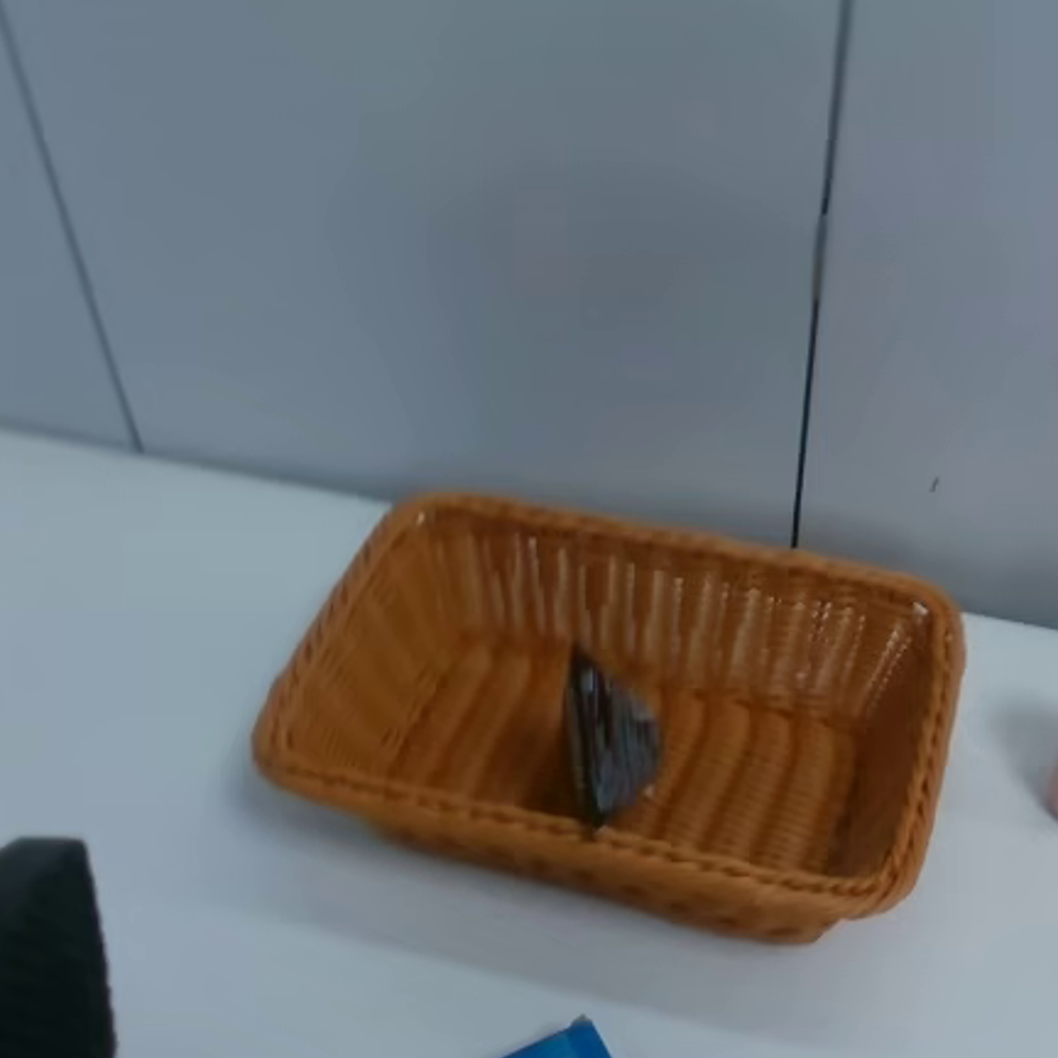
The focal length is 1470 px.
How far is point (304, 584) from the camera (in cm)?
82.2
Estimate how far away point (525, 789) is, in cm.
70.8
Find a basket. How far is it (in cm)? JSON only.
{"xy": [417, 806], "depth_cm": 60.6}
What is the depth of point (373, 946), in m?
0.663
